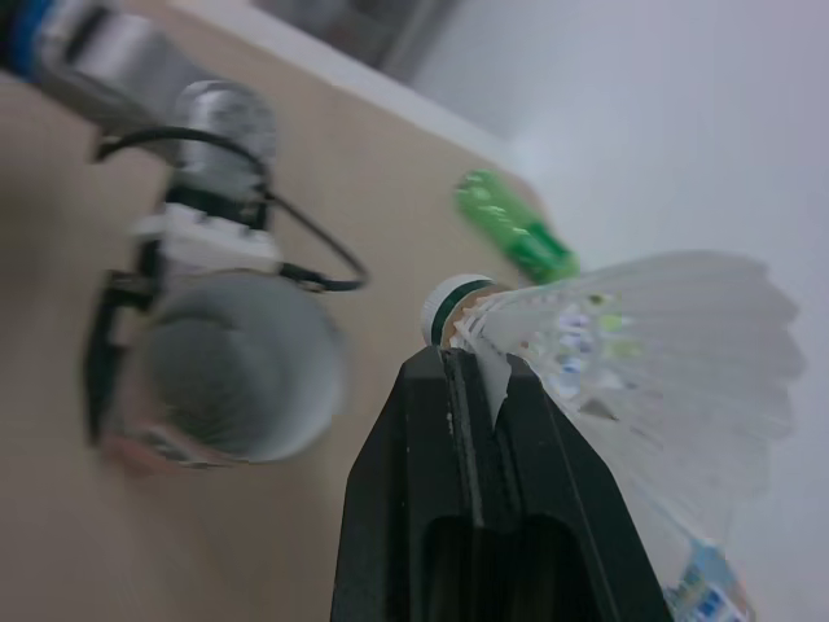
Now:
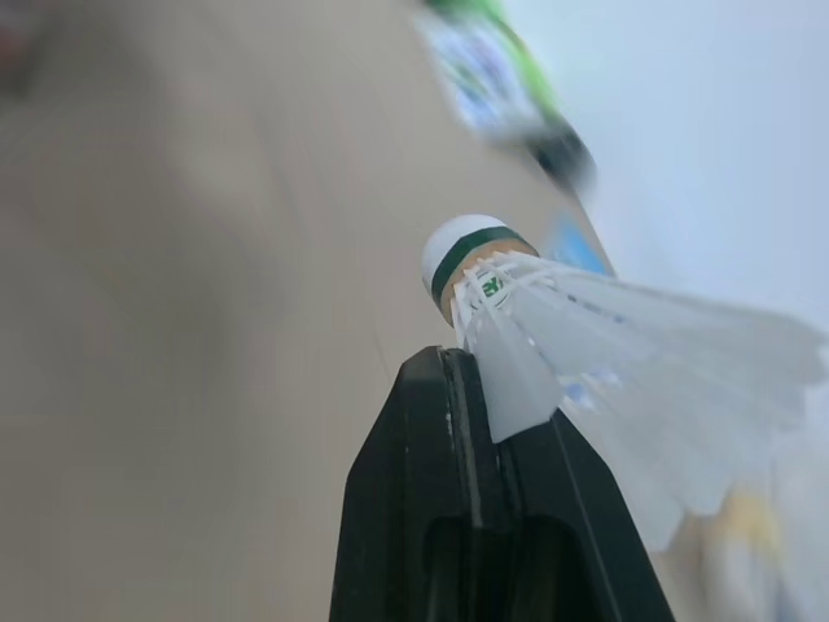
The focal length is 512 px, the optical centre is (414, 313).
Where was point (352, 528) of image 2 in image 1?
on the gripper
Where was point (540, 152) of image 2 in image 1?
hidden
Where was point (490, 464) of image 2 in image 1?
on the gripper
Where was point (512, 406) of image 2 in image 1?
moved
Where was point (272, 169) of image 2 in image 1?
hidden
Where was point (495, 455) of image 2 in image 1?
on the gripper
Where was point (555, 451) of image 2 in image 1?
on the gripper
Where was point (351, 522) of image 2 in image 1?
on the gripper
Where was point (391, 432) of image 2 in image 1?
on the gripper
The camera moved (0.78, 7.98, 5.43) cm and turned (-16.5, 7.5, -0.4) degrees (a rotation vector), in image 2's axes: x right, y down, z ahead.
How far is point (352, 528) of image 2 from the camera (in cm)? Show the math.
Match in image 1: it moves with the camera, so can't triangulate
Estimated depth ≈ 5.9 cm
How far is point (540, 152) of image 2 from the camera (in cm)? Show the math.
Match in image 1: hidden, so can't triangulate
Estimated depth ≈ 57.3 cm
